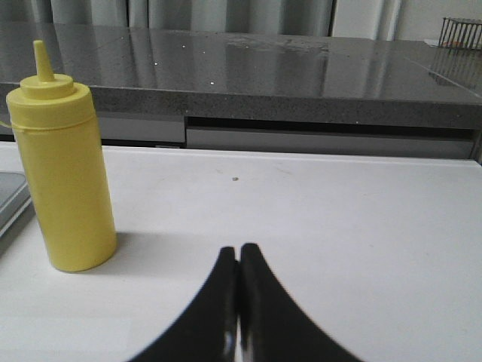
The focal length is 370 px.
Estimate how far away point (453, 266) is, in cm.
37.3
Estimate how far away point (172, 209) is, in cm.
44.5
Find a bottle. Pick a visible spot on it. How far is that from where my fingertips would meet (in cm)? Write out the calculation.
Where the fingertips would meet: pixel (248, 274), depth ≈ 11.7 cm
Bottle: pixel (54, 122), depth ≈ 28.0 cm
Ahead = object depth - fingertip depth = 28.0 - 11.7 = 16.3 cm
Right of the fingertips ≈ -14.1 cm
Down from the fingertips ≈ -6.9 cm
Straight-line distance = √(ahead² + right² + down²) = √(16.3² + (-14.1)² + (-6.9)²) = 22.6 cm
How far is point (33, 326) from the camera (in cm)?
29.2
